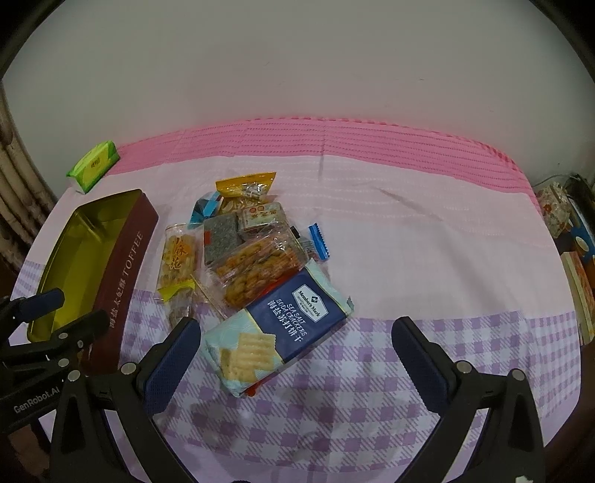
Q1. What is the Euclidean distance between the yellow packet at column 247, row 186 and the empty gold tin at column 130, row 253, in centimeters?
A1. 16.8

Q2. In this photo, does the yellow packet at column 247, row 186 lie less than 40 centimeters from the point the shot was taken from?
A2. yes

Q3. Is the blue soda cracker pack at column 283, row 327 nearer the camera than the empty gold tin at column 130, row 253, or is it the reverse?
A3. blue soda cracker pack

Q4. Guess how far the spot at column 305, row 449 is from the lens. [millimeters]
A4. 144

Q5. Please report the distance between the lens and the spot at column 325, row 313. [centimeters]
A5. 17.7

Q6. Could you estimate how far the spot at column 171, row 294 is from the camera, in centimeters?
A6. 20.9

